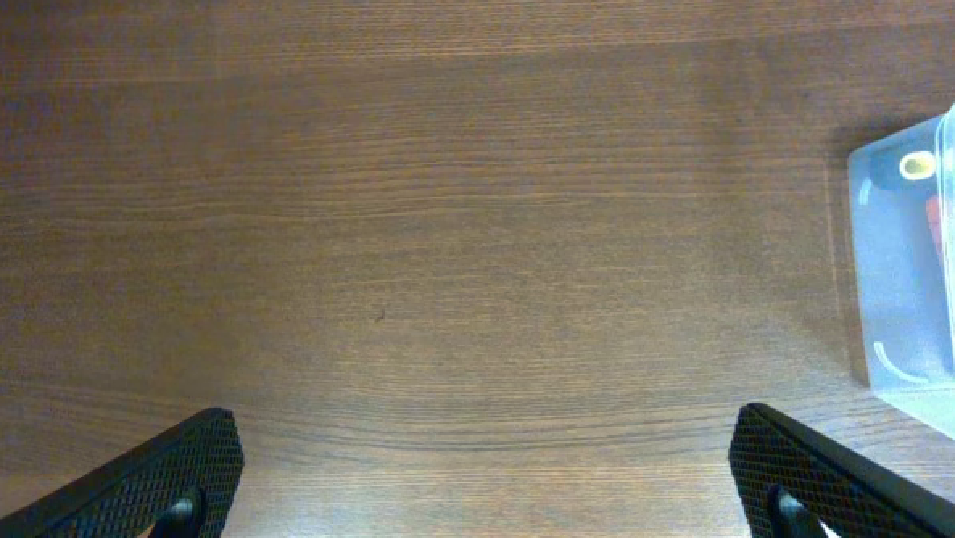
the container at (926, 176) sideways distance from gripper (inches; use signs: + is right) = 8.3
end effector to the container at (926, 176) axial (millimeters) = 169
